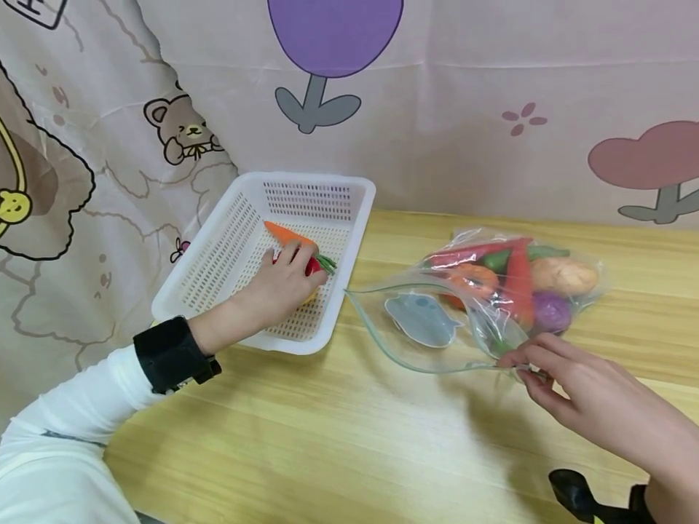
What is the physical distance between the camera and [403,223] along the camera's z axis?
0.64 m

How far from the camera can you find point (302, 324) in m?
0.51

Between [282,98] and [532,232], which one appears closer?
[282,98]

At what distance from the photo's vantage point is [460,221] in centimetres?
62.4

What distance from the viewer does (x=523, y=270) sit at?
0.48 meters

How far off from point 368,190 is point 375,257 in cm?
12.7

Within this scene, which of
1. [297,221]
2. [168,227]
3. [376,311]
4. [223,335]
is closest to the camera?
[223,335]

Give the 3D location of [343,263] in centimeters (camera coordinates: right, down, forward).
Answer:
(-0.9, 0.3, 47.0)

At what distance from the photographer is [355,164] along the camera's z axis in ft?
1.81

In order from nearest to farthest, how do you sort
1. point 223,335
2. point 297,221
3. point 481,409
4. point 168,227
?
point 223,335 < point 481,409 < point 168,227 < point 297,221

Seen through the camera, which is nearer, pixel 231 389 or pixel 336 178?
pixel 231 389

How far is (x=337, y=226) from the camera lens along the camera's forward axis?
2.087 feet

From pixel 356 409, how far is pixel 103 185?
49.1 centimetres

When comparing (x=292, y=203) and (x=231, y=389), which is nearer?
(x=231, y=389)

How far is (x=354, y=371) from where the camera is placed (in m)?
0.48

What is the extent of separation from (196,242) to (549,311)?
51.7cm

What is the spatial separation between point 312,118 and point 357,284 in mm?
286

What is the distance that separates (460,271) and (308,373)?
0.28m

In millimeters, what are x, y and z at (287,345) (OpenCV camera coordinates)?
(-76, 115, 407)

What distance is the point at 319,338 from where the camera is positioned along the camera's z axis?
1.338 ft

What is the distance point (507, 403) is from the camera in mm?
441

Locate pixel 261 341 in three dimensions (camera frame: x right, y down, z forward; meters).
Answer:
(-0.113, 0.114, 0.419)

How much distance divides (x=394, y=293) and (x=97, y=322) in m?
0.44
